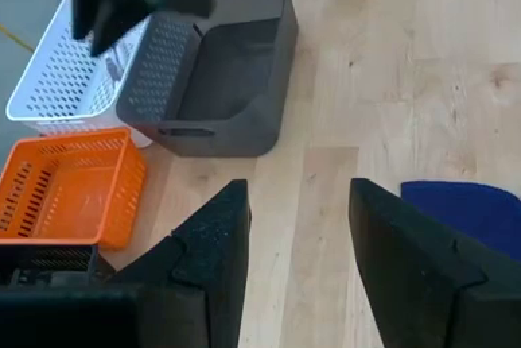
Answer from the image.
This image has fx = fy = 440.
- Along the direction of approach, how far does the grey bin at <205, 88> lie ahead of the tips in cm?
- Around 36.6 cm.
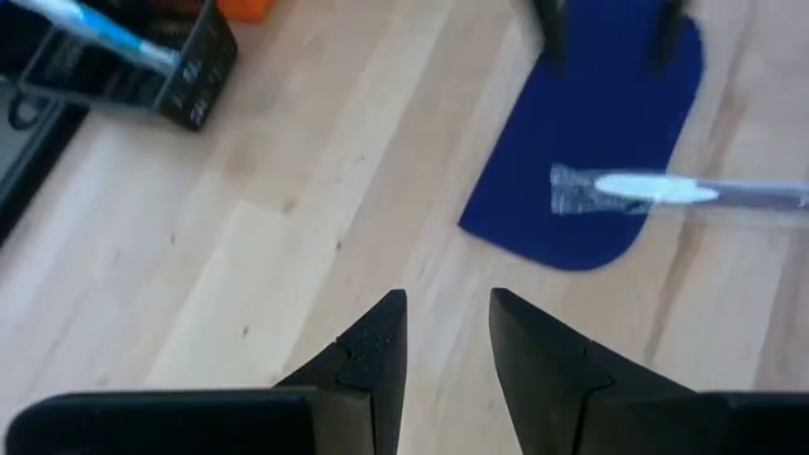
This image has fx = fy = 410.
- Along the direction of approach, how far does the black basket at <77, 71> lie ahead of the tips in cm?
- Around 28.2 cm.
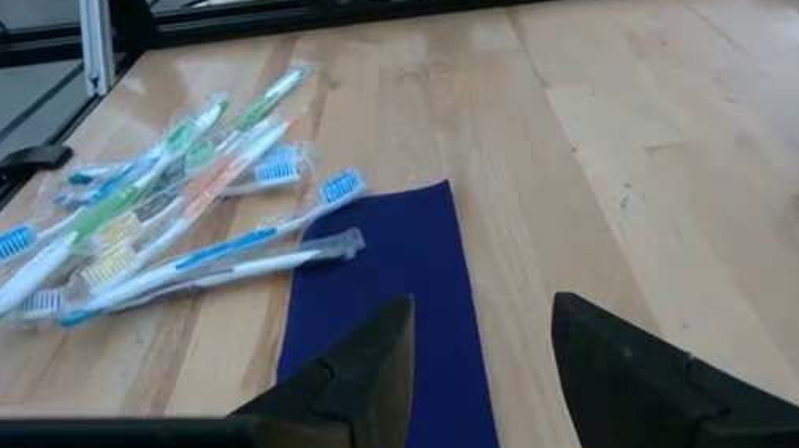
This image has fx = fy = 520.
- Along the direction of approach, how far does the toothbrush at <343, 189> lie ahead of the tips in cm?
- Around 22.2 cm.
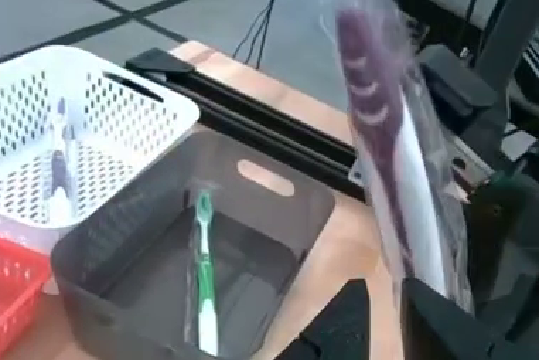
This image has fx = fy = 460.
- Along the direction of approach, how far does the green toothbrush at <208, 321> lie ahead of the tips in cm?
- Around 20.1 cm.
